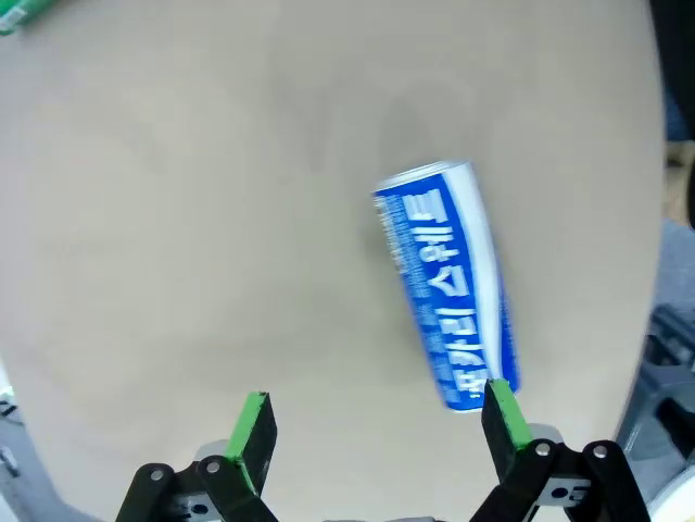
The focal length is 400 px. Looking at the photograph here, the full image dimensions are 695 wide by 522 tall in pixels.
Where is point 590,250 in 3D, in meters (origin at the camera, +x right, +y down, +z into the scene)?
(0.138, -0.013, 0.186)

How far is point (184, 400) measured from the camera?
0.897ft

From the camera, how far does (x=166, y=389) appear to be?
0.275m

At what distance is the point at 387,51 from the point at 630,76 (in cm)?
13.9

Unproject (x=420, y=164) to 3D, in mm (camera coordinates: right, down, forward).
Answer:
(43, -56, 194)

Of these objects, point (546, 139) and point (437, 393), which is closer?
point (546, 139)

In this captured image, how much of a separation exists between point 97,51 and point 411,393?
0.313 meters

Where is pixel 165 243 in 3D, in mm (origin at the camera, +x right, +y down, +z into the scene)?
(-110, -20, 238)

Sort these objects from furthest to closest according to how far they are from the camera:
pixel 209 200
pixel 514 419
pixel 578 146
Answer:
pixel 209 200 > pixel 578 146 > pixel 514 419

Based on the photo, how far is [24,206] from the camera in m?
0.255

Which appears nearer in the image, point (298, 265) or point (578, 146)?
point (578, 146)

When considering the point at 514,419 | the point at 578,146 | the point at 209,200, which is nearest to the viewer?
the point at 514,419

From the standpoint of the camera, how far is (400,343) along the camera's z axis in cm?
22.5

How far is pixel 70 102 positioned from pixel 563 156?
1.060 ft

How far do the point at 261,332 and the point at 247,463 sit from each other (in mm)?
142

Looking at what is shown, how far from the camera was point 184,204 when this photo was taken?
22.8 centimetres

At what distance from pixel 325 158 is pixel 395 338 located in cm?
10.8

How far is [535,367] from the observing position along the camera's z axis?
0.209m

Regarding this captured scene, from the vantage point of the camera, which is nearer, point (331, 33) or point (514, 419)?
point (514, 419)

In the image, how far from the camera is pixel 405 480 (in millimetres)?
254

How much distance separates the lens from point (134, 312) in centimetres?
26.0

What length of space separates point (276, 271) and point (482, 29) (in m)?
0.177

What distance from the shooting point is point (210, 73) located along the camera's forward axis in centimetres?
20.2
